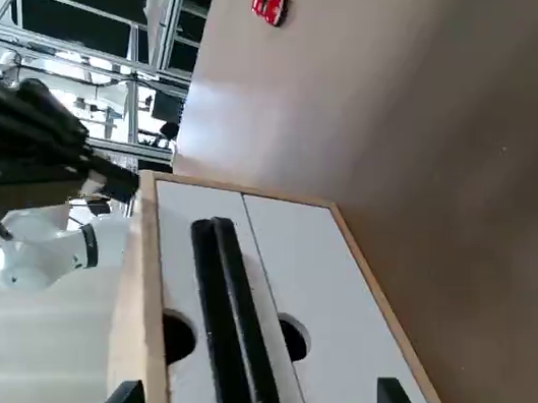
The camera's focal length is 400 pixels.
<question>In 3D, how far are the fingertips from the dark handle at (247, 391) (cm)? Roughly is fine.</question>
<answer>6</answer>
